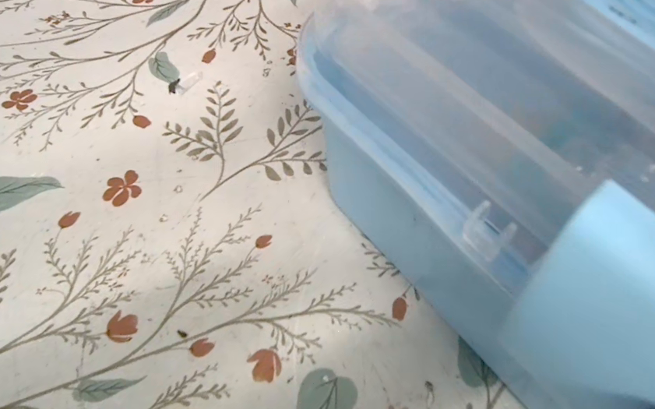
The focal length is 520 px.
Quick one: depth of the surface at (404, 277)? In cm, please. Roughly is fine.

21 centimeters

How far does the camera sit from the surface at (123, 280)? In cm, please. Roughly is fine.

22 centimeters

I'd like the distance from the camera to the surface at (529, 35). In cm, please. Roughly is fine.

10 centimeters

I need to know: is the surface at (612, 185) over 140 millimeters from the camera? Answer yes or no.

No

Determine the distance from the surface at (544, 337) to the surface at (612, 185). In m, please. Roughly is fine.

0.03 meters

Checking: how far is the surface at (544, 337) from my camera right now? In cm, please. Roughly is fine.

11 centimeters

